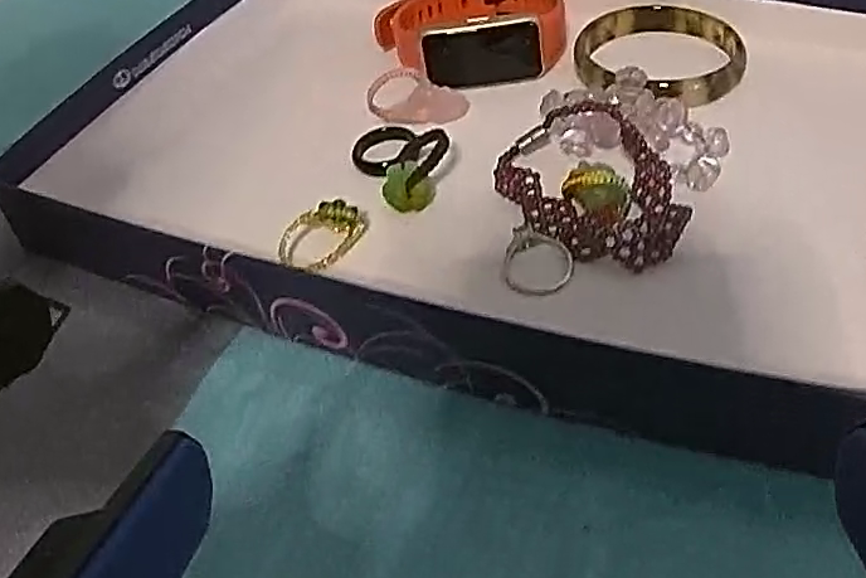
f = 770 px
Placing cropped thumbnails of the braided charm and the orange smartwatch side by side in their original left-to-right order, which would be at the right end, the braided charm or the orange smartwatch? the braided charm
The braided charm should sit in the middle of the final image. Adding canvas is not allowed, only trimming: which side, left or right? left
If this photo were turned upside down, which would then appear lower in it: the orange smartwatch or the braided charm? the orange smartwatch
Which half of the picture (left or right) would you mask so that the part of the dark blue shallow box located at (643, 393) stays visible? left
